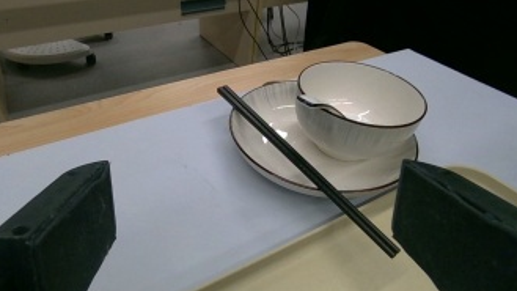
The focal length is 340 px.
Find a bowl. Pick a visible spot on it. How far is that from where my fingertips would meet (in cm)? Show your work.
Where the fingertips would meet: pixel (247, 180), depth ≈ 11.4 cm
Bowl: pixel (360, 107), depth ≈ 35.4 cm
Ahead = object depth - fingertip depth = 35.4 - 11.4 = 24.0 cm
Right of the fingertips ≈ 13.8 cm
Down from the fingertips ≈ -5.9 cm
Straight-line distance = sqrt(ahead^2 + right^2 + down^2) = sqrt(24.0^2 + 13.8^2 + (-5.9)^2) = 28.3 cm
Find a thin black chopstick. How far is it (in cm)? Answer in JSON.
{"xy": [305, 170], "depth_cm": 27.8}
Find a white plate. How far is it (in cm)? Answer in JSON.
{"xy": [363, 176], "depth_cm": 31.4}
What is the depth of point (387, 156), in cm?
32.2
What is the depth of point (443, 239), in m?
0.077
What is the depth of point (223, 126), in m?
0.383
